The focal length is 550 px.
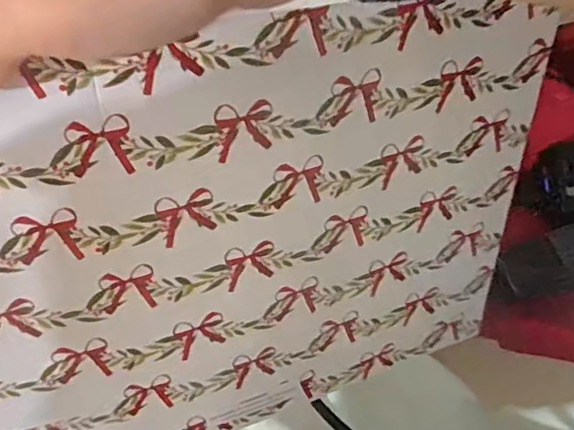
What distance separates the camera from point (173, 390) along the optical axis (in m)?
0.21

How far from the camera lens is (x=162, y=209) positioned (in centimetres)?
17.5

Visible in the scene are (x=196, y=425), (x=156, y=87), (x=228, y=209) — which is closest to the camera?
(x=156, y=87)

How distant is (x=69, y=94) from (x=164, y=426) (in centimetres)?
14.2

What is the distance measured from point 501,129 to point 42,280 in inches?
7.33

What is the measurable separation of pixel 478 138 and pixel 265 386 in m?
0.14

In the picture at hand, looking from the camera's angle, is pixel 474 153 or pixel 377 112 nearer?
pixel 377 112

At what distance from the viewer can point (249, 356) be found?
22.3cm

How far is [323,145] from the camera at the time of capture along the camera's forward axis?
194 millimetres

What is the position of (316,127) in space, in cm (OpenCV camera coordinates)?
(0.9, -2.9, 18.9)

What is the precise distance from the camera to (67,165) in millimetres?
157

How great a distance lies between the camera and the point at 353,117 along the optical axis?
195 millimetres

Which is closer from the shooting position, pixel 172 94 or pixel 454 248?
pixel 172 94

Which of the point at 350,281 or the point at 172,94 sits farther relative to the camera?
the point at 350,281

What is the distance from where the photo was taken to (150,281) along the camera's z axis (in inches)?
7.32

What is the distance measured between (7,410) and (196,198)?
0.342ft

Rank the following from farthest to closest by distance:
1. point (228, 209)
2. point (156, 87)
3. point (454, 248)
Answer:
1. point (454, 248)
2. point (228, 209)
3. point (156, 87)

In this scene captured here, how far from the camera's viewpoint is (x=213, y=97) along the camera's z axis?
16.6cm

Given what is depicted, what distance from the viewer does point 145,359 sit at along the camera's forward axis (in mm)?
201

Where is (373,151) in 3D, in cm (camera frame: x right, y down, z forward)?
(3.1, -2.3, 20.7)

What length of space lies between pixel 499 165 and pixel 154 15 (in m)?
0.18

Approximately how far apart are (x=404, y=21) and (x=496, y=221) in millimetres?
117

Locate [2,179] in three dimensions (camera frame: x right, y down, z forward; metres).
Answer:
(-0.082, -0.010, 0.152)
